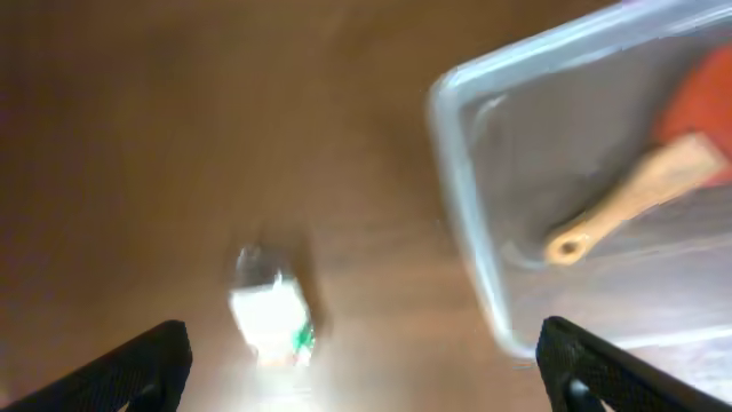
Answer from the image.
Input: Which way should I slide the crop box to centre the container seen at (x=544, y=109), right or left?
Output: right
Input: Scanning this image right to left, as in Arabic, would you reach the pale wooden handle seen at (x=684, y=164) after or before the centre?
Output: before
